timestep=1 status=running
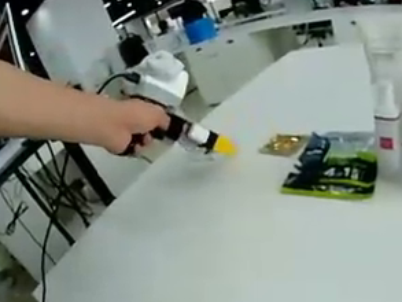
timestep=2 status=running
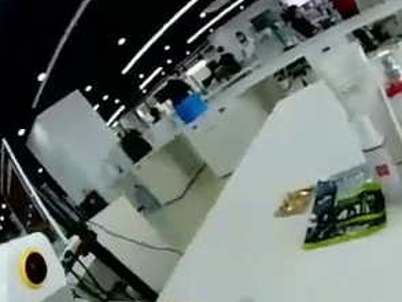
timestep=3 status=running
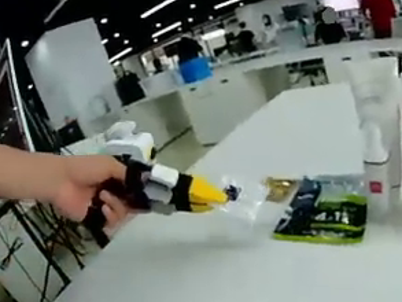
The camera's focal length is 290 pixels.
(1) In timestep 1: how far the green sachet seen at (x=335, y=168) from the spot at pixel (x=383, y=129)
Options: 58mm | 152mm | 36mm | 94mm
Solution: 94mm
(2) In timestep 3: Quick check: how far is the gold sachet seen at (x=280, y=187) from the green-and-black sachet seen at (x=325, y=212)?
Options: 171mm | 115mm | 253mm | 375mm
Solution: 115mm
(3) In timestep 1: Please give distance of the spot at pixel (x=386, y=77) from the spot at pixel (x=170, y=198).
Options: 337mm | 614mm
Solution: 337mm
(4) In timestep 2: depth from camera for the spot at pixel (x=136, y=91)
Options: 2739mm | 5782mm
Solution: 5782mm
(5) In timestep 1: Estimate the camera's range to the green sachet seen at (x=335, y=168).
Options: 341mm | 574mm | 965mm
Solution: 341mm
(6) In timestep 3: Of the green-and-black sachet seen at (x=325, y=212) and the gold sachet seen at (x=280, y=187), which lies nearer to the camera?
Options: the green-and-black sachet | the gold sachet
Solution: the green-and-black sachet
